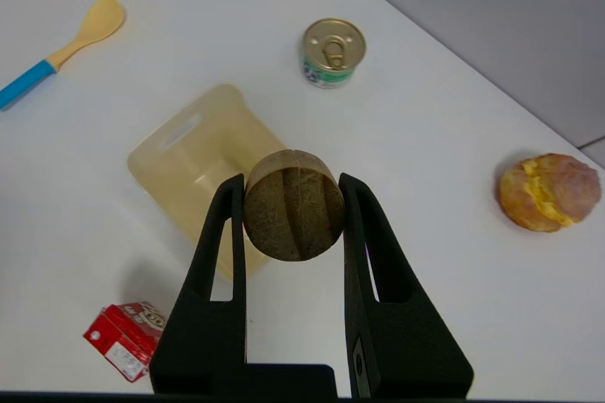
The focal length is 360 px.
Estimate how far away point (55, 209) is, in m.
0.358
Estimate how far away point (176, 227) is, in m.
0.357
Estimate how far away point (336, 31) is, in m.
0.384
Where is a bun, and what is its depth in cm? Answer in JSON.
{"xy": [549, 192], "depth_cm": 33.8}
